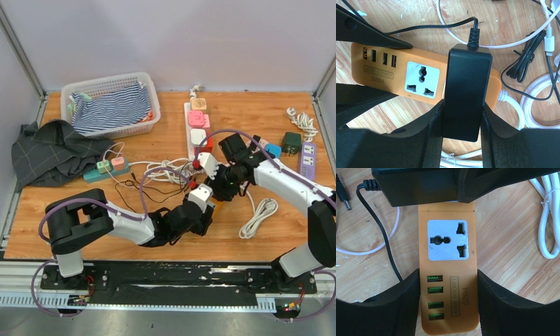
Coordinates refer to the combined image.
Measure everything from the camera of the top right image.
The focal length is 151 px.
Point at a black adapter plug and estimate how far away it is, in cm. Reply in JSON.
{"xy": [467, 91], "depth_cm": 10.6}
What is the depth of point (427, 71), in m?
0.15
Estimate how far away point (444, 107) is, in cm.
11.1
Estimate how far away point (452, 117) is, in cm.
9.7
